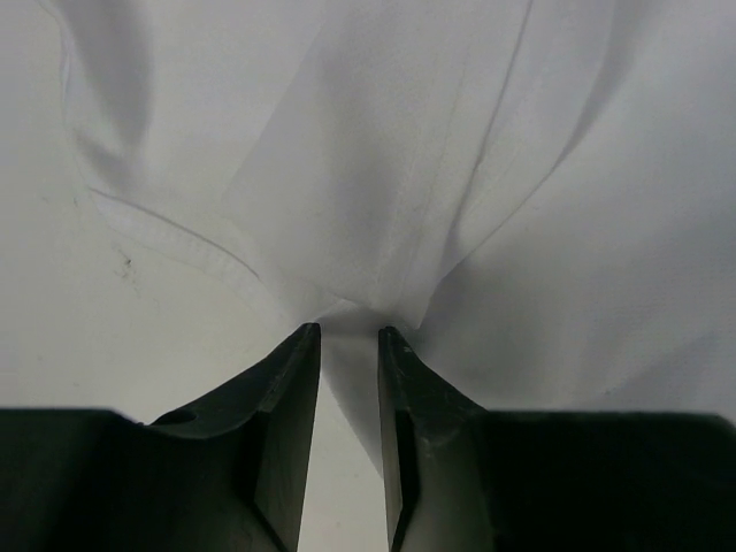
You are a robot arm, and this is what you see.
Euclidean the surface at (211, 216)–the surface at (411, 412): 0.118 meters.
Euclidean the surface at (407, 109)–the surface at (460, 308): 0.060 meters.
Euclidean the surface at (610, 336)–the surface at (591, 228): 0.031 meters.
